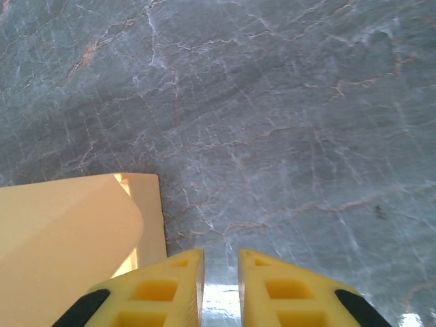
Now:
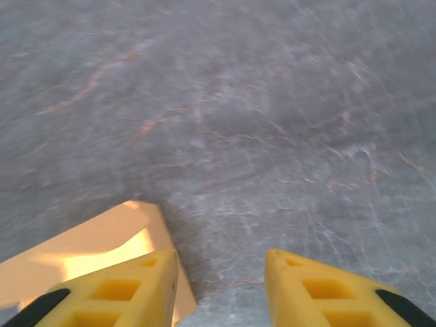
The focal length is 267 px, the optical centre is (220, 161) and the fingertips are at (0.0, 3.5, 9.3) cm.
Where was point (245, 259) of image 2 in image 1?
[239, 200]
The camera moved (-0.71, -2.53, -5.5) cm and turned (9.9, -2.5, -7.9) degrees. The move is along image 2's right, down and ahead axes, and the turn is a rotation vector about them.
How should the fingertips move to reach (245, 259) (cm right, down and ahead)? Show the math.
Match in image 1: (239, 200)
Lens distortion: small
With the camera's turn undone = (239, 200) rotated by (-9.9, 2.5, 7.9) degrees = (243, 252)
Shift in y = 252 - 259 = -7 px, too small to triangulate
Depth by eye ≈ 22.4 cm
Right of the camera = (x - centre x) * depth / focal length = (245 - 220) * 22.4 / 267 = 2.1 cm
Down from the camera = (y - centre y) * depth / focal length = (259 - 161) * 22.4 / 267 = 8.2 cm
Offset = (right, down, depth) - fingertips = (2.1, 8.2, 22.4) - (0.0, 3.5, 9.3) = (2.1, 4.7, 13.1) cm
Would the fingertips close on that exact spot? no
